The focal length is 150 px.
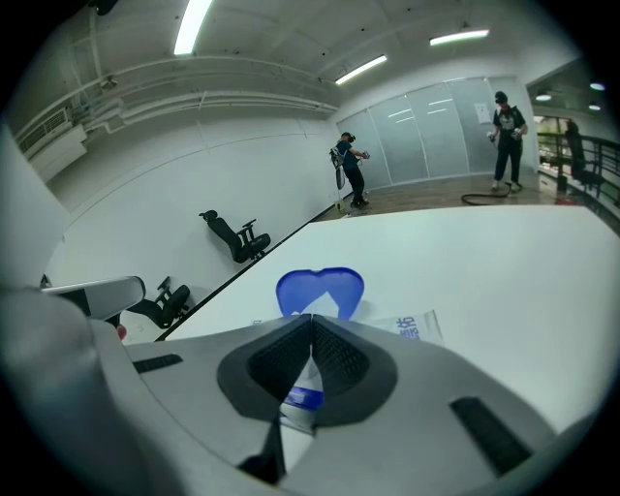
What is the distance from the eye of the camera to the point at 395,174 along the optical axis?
338.5cm

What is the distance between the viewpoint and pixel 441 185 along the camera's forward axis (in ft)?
7.736

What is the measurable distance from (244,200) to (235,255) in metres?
0.994

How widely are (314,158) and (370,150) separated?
162.7cm

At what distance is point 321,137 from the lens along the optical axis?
134.29 inches

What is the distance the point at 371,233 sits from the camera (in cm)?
30.1

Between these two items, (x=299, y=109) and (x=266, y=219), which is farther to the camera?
(x=299, y=109)

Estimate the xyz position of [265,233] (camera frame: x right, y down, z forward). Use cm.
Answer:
(-67.8, -17.6, 210.6)

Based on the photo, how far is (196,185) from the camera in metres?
1.721

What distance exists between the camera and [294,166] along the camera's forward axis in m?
2.897

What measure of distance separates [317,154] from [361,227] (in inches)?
146.44

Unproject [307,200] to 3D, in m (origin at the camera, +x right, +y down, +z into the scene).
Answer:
(-0.091, -1.013, 3.148)

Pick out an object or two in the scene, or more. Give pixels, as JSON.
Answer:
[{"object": "wet wipe", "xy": [310, 367]}]

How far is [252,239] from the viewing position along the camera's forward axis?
201.5 cm

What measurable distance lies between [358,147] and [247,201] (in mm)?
3407

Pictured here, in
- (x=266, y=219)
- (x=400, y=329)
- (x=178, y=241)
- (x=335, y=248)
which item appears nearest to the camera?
(x=400, y=329)

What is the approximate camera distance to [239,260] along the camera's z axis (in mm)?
1826

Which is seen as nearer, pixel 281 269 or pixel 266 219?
pixel 281 269
